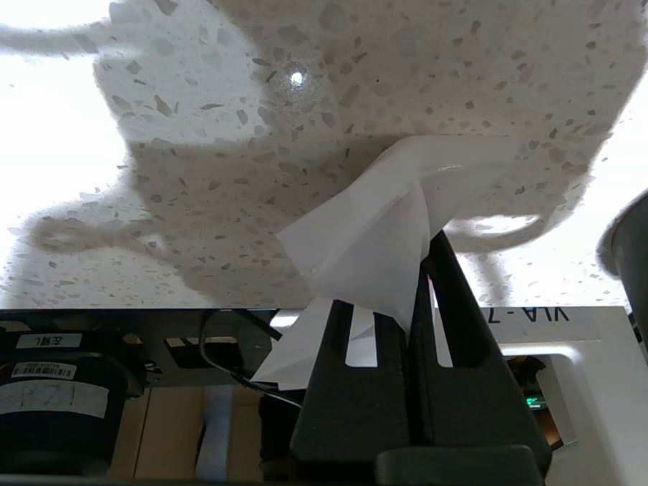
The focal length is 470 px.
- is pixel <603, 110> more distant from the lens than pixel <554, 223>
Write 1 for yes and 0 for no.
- 0
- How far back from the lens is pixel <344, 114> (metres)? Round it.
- About 0.10 metres
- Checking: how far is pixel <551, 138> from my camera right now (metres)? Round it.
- About 0.11 metres
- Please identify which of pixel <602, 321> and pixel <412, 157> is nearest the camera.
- Pixel <412, 157>
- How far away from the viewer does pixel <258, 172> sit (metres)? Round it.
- About 0.12 metres
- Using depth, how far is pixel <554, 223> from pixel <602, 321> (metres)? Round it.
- About 0.24 metres
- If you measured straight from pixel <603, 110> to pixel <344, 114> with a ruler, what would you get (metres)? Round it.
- About 0.06 metres
